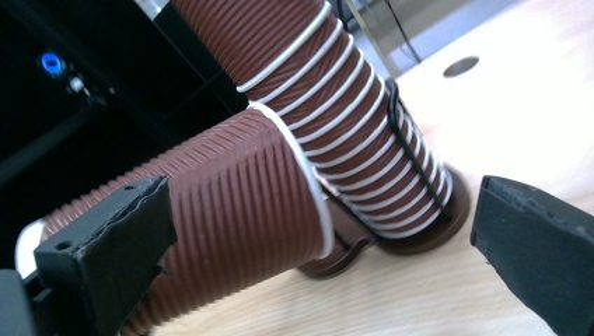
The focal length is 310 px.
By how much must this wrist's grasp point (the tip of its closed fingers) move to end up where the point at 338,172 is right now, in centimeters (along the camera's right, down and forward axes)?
(2.4, -0.2, 12.4)

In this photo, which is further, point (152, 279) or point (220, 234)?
point (220, 234)

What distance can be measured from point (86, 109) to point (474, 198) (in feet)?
4.44

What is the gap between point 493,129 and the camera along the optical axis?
0.31 m

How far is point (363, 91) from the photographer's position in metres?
0.21

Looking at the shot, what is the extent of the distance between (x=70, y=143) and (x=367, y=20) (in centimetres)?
135.4

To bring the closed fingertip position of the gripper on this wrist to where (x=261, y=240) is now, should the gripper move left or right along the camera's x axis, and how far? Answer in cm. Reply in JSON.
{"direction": "left", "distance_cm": 2.3}

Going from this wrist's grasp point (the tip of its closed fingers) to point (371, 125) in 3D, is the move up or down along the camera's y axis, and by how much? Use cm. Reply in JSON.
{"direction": "up", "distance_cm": 3.7}

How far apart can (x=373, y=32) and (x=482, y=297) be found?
4.809ft

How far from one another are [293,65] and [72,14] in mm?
1367

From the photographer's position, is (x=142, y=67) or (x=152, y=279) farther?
(x=142, y=67)

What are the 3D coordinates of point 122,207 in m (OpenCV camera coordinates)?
(-0.039, 0.009, 0.069)

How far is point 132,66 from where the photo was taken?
127.7cm

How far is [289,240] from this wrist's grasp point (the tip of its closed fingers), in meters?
0.03

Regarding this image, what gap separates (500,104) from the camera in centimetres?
32.9

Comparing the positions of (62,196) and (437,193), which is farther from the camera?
(62,196)

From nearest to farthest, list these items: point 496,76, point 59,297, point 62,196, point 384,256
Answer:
1. point 59,297
2. point 384,256
3. point 496,76
4. point 62,196

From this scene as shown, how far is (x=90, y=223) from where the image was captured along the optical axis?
6.3cm

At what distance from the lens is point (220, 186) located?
116mm

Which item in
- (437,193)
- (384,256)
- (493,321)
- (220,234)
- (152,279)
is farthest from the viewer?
(384,256)

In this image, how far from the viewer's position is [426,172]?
24.3cm

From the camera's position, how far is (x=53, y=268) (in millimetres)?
55

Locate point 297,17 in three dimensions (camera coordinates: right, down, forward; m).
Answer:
(0.001, -0.091, 0.183)

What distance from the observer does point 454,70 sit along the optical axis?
0.43 metres

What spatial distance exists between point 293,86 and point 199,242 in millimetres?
119

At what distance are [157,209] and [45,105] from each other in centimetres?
139.8

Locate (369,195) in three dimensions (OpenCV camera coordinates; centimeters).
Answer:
(5.9, 2.2, 24.5)
